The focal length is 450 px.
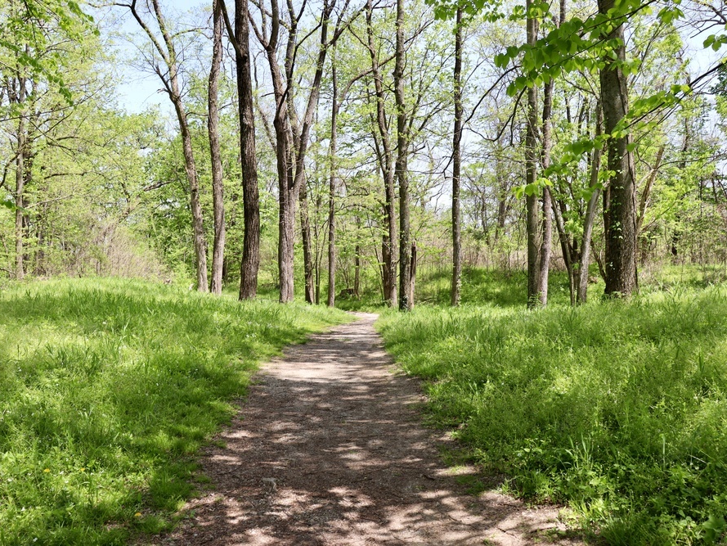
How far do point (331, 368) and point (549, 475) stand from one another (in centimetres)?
485

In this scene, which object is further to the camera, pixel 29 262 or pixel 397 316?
pixel 29 262

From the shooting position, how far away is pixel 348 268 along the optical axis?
35892mm

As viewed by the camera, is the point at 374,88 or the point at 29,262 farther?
the point at 29,262

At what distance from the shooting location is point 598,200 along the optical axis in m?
14.4

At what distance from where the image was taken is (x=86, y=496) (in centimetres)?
343

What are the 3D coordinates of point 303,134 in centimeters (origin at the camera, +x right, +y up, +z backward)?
(-199, 461, -1510)

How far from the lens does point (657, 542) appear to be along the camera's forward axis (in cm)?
266

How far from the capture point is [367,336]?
12.1 m

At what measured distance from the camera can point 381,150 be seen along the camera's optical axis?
2168 centimetres

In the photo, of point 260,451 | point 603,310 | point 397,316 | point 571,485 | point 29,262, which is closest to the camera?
point 571,485

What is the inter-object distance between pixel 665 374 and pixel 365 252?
102 feet

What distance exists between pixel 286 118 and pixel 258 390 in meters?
10.6

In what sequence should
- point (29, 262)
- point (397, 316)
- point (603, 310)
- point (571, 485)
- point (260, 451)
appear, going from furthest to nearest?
point (29, 262) → point (397, 316) → point (603, 310) → point (260, 451) → point (571, 485)

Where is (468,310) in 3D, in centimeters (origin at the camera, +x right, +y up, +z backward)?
(273, -97, -1165)

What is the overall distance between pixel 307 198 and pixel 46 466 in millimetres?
21287

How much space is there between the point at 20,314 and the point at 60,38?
13.9 m

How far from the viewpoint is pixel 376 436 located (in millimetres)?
4987

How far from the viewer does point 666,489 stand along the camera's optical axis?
300 centimetres

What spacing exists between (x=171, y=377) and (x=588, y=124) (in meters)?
18.9

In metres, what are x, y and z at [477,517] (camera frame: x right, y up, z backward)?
(0.85, -1.82, -3.35)

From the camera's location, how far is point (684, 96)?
3544mm

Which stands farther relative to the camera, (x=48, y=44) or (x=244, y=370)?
(x=48, y=44)
